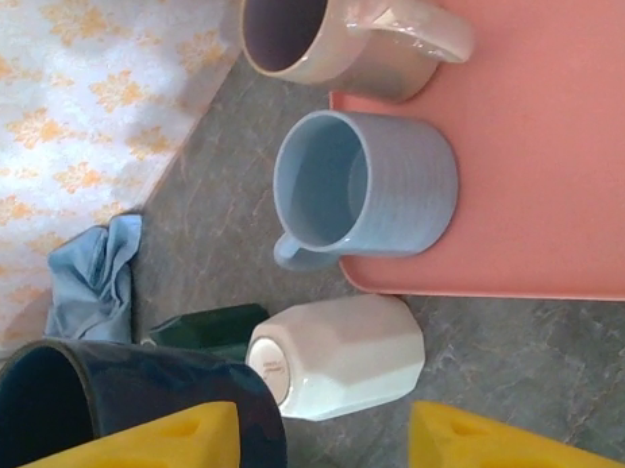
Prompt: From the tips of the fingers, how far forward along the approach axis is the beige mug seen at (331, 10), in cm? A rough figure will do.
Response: Approximately 24 centimeters

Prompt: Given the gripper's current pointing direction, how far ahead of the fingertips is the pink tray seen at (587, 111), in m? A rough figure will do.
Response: Approximately 0.23 meters

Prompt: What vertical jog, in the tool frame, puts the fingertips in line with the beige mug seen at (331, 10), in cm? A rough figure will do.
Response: Up 5 centimeters

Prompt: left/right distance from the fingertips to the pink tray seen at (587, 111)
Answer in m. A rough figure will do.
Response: Right 0.15 meters

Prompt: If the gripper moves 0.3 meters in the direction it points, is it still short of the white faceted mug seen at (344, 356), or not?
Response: No

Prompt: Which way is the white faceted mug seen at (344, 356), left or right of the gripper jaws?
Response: Right

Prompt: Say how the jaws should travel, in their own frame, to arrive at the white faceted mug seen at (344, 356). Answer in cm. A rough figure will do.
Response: Right 1 centimeter, then down 15 centimeters, then forward 20 centimeters

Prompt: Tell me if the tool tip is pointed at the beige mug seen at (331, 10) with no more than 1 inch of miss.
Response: No

